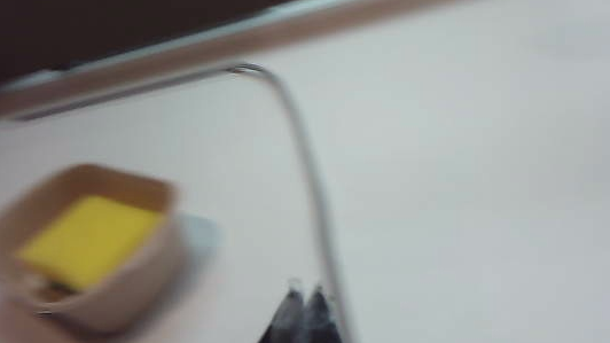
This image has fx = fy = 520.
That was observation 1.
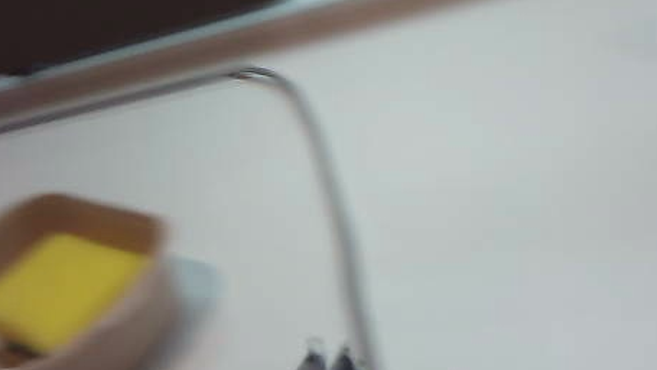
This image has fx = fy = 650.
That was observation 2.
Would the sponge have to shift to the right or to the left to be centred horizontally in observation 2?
Right

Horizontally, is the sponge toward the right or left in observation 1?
Left

